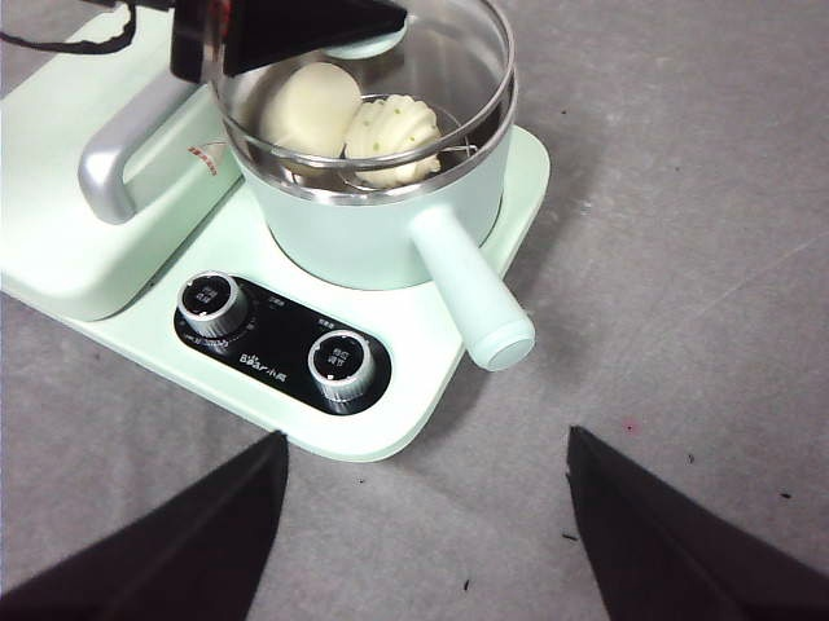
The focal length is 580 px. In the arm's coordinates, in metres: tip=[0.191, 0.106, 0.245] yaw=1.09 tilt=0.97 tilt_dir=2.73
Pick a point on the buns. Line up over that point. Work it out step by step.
Buns: at (346, 119)
Where the gripper would land: (464, 604)
Gap right in the picture: about -0.056 m
Gap up in the picture: about 0.230 m
Picture right, in the arm's axes = (cos(yaw), sin(yaw)) = (cos(1.09), sin(1.09)) = (0.462, 0.887)
Picture up, in the arm's axes = (-sin(yaw), cos(yaw)) = (-0.887, 0.462)
Move = gap right * picture right + gap up * picture up = -0.056 * (0.462, 0.887) + 0.230 * (-0.887, 0.462) = (-0.230, 0.057) m
Target = tip + move = (0.191, 0.106) + (-0.230, 0.057) = (-0.039, 0.163) m
Length of the move = sqrt((-0.230)^2 + 0.057^2) = 0.237 m
Lined up already (within 0.02 m)? 0.237 >= 0.02, so no
